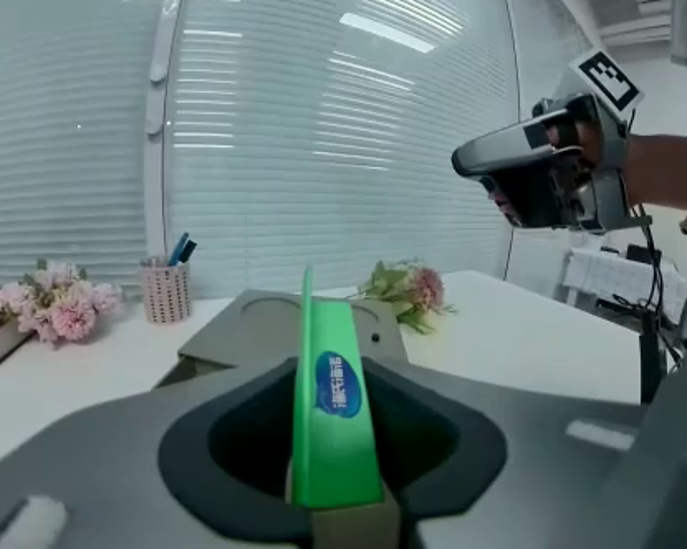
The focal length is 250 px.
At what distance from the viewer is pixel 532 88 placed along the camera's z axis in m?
0.696

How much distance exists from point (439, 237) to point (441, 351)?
1.431 feet

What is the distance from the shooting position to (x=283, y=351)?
0.252m

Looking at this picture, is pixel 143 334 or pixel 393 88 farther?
pixel 393 88

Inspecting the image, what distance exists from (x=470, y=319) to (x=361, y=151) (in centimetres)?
42.9

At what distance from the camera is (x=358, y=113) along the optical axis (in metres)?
0.492

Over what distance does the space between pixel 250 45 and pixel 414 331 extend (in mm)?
624

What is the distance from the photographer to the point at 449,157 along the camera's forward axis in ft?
2.091

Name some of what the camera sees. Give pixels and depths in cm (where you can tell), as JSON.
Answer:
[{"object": "green small bottle", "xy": [331, 399]}, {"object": "box", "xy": [240, 326], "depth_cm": 28.9}]

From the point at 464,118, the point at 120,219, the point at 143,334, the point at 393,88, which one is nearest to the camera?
the point at 143,334

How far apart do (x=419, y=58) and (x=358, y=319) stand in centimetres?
68.2

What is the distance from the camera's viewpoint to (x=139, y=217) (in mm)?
368

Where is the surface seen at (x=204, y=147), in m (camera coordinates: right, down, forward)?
(-0.263, -0.233, 0.389)

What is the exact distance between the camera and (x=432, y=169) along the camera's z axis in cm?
62.3

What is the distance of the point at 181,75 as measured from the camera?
319 millimetres

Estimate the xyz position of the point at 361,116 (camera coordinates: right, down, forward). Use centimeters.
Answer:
(4.5, -36.1, 49.7)

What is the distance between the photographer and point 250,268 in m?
0.501

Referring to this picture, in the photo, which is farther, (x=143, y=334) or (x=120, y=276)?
(x=120, y=276)
